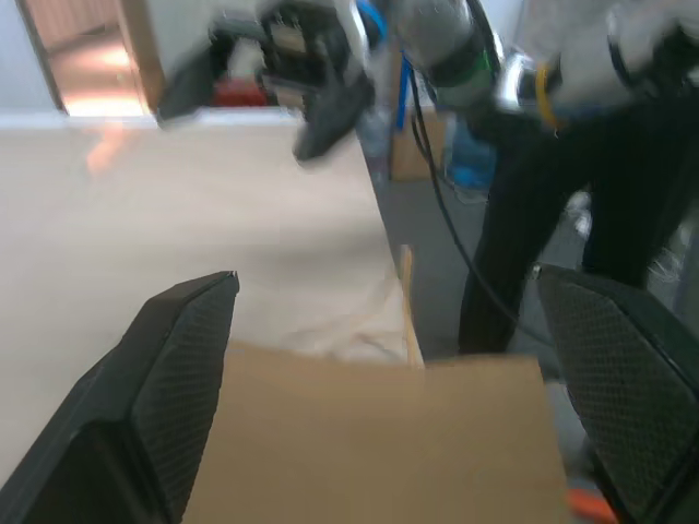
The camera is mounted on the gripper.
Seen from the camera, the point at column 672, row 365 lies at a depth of 2.4 inches.
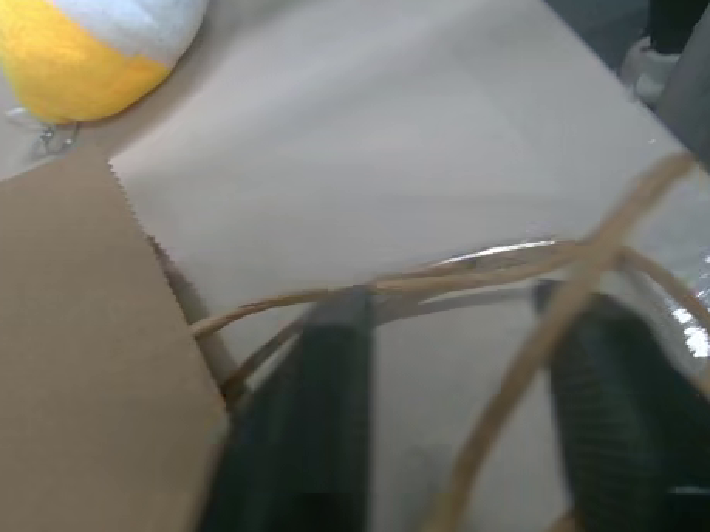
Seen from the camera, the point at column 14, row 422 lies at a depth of 4.4 inches.
